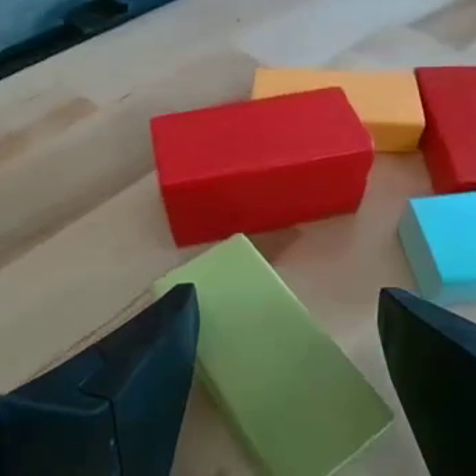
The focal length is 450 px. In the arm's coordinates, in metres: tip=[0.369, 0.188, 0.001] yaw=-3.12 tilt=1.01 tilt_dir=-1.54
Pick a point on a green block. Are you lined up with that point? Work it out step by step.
Green block: at (275, 351)
Where the gripper would land if lowered straight down: (295, 305)
Error right in the picture ≈ -0.005 m
Error up in the picture ≈ -0.012 m
Picture right, in the arm's axes = (cos(yaw), sin(yaw)) = (cos(-3.12), sin(-3.12)) = (-1.000, -0.022)
Picture up, in the arm's axes = (-sin(yaw), cos(yaw)) = (0.022, -1.000)
Move = error right · picture right + error up · picture up = -0.005 · (-1.000, -0.022) + (-0.012) · (0.022, -1.000) = (0.005, 0.012) m
Goal = tip + move = (0.369, 0.188) + (0.005, 0.012) = (0.374, 0.200) m
Distance to move = √(0.005² + 0.012²) = 0.013 m
Lined up (within 0.02 m)? 0.013 < 0.02, so yes
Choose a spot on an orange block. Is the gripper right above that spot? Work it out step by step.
Orange block: at (387, 106)
Where the gripper would land if lowered straight down: (295, 305)
Error right in the picture ≈ 0.033 m
Error up in the picture ≈ 0.068 m
Picture right, in the arm's axes = (cos(yaw), sin(yaw)) = (cos(-3.12), sin(-3.12)) = (-1.000, -0.022)
Picture up, in the arm's axes = (-sin(yaw), cos(yaw)) = (0.022, -1.000)
Move = error right · picture right + error up · picture up = 0.033 · (-1.000, -0.022) + 0.068 · (0.022, -1.000) = (-0.032, -0.069) m
Goal = tip + move = (0.369, 0.188) + (-0.032, -0.069) = (0.337, 0.119) m
Distance to move = √((-0.032)² + (-0.069)²) = 0.076 m
Lined up (within 0.02 m)? 0.076 ≥ 0.02, so no
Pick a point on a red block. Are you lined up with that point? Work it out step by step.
Red block: at (260, 161)
Where the gripper would land if lowered straight down: (295, 305)
Error right in the picture ≈ -0.008 m
Error up in the picture ≈ 0.032 m
Picture right, in the arm's axes = (cos(yaw), sin(yaw)) = (cos(-3.12), sin(-3.12)) = (-1.000, -0.022)
Picture up, in the arm's axes = (-sin(yaw), cos(yaw)) = (0.022, -1.000)
Move = error right · picture right + error up · picture up = -0.008 · (-1.000, -0.022) + 0.032 · (0.022, -1.000) = (0.009, -0.032) m
Goal = tip + move = (0.369, 0.188) + (0.009, -0.032) = (0.378, 0.156) m
Distance to move = √(0.009² + (-0.032)²) = 0.033 m
Lined up (within 0.02 m)? 0.033 ≥ 0.02, so no
